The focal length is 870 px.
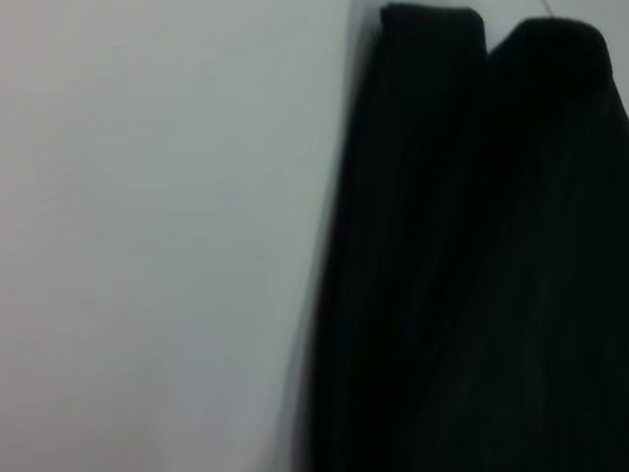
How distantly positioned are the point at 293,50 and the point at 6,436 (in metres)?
0.12

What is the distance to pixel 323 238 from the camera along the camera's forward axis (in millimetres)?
215

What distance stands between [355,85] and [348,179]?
0.097ft

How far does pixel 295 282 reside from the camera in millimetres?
202

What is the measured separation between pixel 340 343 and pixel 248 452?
0.137ft

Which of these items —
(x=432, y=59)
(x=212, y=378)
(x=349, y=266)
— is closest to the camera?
(x=212, y=378)

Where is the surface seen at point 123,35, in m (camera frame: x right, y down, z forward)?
(-0.037, -0.039, 0.170)

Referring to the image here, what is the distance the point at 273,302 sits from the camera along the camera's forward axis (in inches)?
7.64

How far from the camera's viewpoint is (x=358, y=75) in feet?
0.80

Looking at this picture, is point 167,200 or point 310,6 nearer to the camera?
point 167,200

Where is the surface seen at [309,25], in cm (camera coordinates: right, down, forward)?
(-0.1, -5.5, 22.7)

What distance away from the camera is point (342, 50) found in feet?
0.78

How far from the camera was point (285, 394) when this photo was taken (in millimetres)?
192

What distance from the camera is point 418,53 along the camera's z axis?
27.2 centimetres

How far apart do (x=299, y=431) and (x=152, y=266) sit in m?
0.06

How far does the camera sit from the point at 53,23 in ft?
0.51

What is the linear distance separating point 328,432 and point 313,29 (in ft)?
0.34

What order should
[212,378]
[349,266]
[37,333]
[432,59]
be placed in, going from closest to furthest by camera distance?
[37,333] < [212,378] < [349,266] < [432,59]

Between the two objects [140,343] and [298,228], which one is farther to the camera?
[298,228]

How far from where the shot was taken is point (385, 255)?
0.781ft

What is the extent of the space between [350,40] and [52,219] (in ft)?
0.40

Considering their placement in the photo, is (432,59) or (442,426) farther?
(432,59)

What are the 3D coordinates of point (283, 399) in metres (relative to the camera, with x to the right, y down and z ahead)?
(-0.007, 0.036, 0.191)
